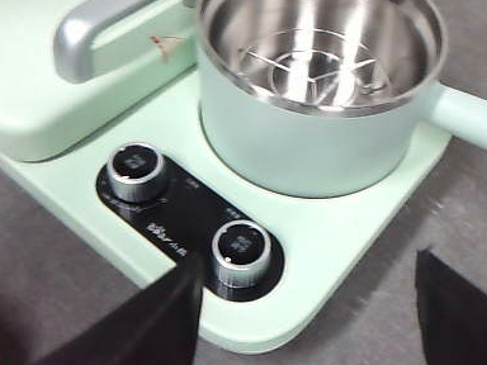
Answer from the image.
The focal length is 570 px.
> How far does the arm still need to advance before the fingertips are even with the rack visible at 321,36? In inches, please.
Still 11.9 inches.
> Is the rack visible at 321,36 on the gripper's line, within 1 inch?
Yes.
